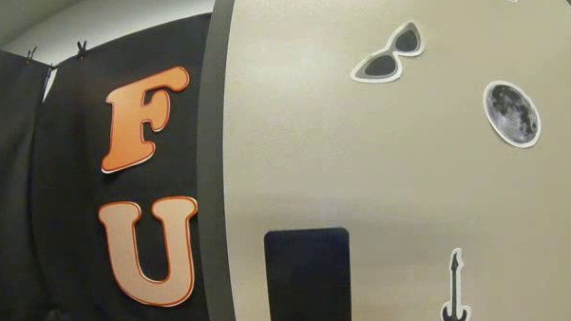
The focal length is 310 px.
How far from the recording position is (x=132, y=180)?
0.742 meters

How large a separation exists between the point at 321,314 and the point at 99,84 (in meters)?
1.034

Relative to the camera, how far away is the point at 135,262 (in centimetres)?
69.4

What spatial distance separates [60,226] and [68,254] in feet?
0.329

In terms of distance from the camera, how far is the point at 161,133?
29.95 inches

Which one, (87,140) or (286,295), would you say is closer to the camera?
(286,295)

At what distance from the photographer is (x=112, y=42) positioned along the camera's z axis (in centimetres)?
90.4

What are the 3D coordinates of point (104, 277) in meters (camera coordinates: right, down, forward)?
(-0.510, 0.327, 0.698)

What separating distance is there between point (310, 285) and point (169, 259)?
2.204ft

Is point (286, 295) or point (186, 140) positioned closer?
point (286, 295)

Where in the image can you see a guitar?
[454, 303]

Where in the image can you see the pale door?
(422, 198)

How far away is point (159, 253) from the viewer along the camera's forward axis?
2.246 feet

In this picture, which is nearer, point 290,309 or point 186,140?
point 290,309

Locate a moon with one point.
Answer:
[512, 114]

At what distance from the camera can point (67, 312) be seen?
0.651 meters

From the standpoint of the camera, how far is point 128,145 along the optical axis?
77.0 centimetres

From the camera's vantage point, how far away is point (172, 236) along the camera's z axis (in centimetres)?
68.5

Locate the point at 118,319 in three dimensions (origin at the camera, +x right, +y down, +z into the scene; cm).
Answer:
(-48.5, 46.1, 66.7)

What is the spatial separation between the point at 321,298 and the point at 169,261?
67.4 cm
